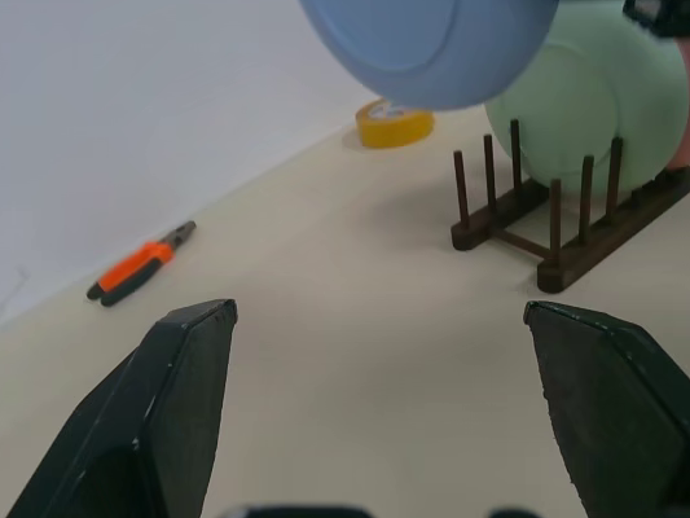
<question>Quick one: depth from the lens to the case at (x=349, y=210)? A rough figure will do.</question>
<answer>I'd need a view that shows the case, and this one doesn't.</answer>
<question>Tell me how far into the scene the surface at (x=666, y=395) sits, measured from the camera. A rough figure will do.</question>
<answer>66 millimetres</answer>
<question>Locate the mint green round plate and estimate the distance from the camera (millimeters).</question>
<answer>(x=593, y=102), 377 millimetres</answer>
